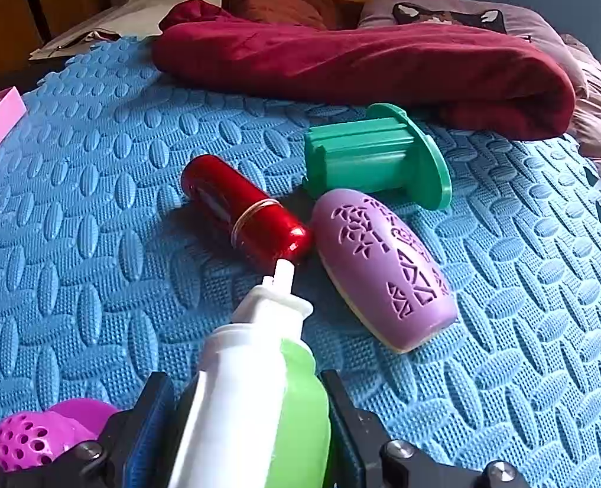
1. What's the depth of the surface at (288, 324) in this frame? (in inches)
4.2 inches
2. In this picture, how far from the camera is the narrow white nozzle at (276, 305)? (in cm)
10.9 centimeters
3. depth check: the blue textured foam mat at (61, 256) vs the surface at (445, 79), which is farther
the surface at (445, 79)
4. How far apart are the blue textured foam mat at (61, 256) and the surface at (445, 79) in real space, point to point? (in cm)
25.0 centimeters
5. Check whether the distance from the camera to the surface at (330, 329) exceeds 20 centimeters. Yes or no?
no
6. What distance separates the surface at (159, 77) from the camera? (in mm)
282 millimeters
